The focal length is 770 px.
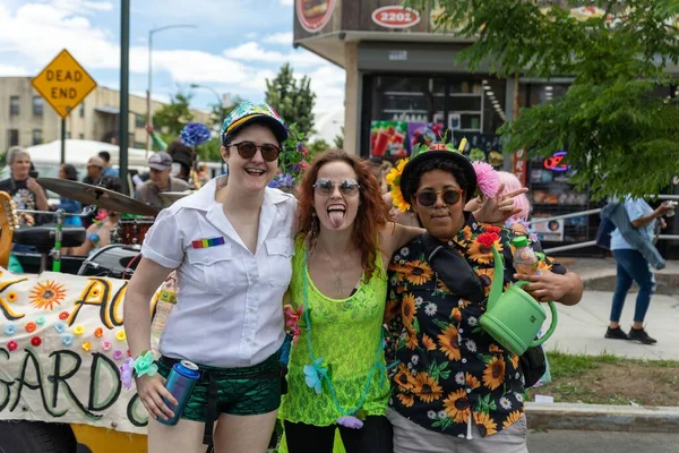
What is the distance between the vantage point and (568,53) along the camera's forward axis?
581 cm

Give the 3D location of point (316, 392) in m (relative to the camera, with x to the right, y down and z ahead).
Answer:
(-0.09, 0.62, 2.85)

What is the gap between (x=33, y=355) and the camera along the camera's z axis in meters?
3.49

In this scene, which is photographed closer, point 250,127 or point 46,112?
point 250,127

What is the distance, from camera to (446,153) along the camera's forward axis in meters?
2.85

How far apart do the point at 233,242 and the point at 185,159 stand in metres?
7.59

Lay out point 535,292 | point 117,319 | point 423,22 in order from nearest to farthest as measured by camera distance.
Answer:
1. point 535,292
2. point 117,319
3. point 423,22

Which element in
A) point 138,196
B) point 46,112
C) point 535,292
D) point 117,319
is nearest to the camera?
point 535,292

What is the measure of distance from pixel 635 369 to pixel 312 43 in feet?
32.9

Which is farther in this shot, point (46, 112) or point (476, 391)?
point (46, 112)

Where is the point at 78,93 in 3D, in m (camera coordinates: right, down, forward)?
(-3.55, -1.81, 10.42)

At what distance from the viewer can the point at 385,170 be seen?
8812 millimetres

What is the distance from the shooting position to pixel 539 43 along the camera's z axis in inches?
228

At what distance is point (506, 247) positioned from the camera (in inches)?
110

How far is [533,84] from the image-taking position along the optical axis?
46.9 ft

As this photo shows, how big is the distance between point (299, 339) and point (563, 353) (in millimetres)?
5023

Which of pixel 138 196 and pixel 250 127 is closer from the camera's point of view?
pixel 250 127

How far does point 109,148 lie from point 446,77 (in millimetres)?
14190

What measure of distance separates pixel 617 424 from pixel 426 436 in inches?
142

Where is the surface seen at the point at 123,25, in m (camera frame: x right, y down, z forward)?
(-2.27, -2.12, 8.06)

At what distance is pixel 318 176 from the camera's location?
297 cm

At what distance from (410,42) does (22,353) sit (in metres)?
11.6

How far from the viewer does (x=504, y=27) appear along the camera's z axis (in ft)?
18.9
